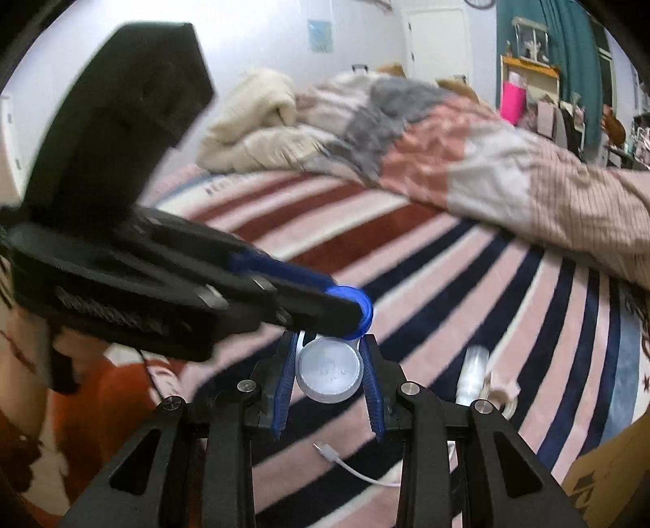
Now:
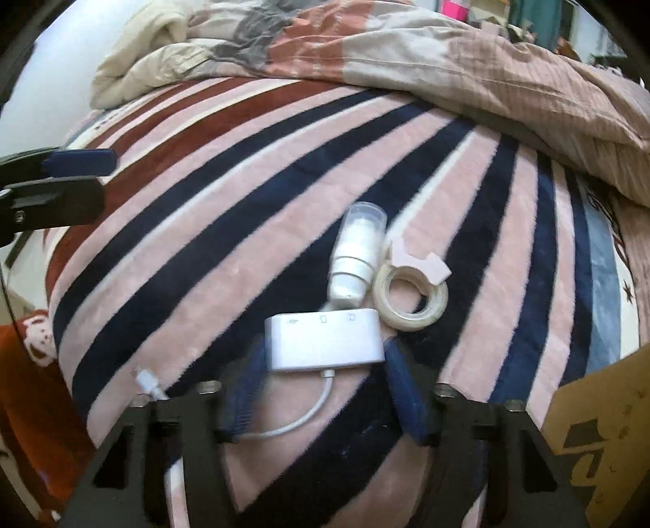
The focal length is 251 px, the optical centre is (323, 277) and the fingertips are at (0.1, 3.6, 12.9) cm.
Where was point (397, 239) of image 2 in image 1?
[495, 371]
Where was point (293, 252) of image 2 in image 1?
[433, 375]
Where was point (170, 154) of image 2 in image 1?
[317, 265]
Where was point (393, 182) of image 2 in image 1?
[490, 323]
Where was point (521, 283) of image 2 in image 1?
[560, 392]
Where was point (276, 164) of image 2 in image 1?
[415, 302]
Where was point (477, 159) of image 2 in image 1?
[544, 292]
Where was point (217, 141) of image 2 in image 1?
[360, 263]
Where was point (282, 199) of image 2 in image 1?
[423, 334]
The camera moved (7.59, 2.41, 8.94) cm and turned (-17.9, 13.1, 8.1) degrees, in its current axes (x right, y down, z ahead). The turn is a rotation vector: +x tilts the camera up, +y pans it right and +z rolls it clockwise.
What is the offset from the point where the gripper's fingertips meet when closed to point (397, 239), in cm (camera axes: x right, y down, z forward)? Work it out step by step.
In image 1: (495, 371)
Lens distortion: too large to triangulate
Depth: about 13.6 cm
Right of the camera: about 4.2 cm
Down from the camera: about -2.1 cm
Offset = (right, down, depth) - fingertips = (4.2, -2.1, 13.6) - (0.1, 3.6, 12.9) = (4.1, -5.7, 0.7) cm
If I closed now, would that point be between the fingertips? no
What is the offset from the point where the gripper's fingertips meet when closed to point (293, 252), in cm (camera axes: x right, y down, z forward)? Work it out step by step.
In image 1: (433, 375)
Lens distortion: too large to triangulate
Depth: about 14.9 cm
Right of the camera = (x - centre x) * depth / focal length = (293 - 323) * 14.9 / 251 = -1.8 cm
Down from the camera = (y - centre y) * depth / focal length = (252 - 277) * 14.9 / 251 = -1.5 cm
Offset = (right, down, depth) - fingertips = (-1.8, -1.5, 14.9) - (0.1, 3.6, 12.9) = (-1.9, -5.1, 2.0) cm
If I closed now, would that point be between the fingertips? no
